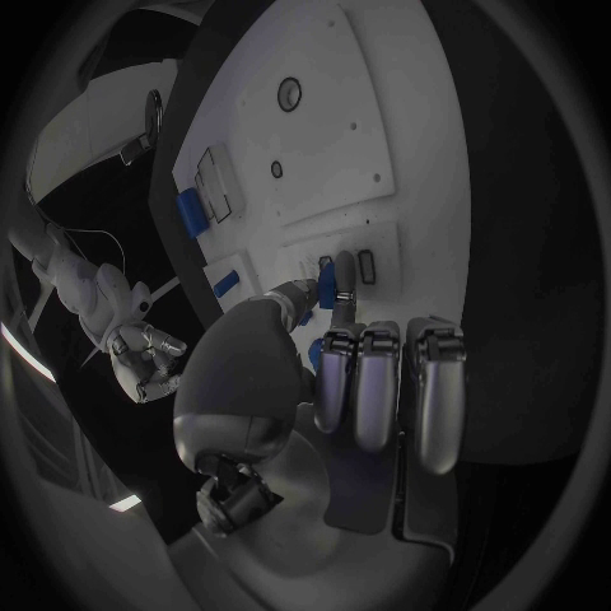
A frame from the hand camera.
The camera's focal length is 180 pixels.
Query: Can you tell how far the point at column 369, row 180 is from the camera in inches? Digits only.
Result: 3.9
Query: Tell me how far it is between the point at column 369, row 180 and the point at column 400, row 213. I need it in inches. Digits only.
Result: 1.1
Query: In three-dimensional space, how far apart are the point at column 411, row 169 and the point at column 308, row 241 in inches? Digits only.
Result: 3.7
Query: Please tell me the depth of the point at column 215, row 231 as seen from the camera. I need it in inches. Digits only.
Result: 9.5
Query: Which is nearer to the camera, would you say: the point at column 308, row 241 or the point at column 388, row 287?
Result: point at column 388, row 287
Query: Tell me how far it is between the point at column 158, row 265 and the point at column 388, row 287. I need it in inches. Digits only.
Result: 57.7
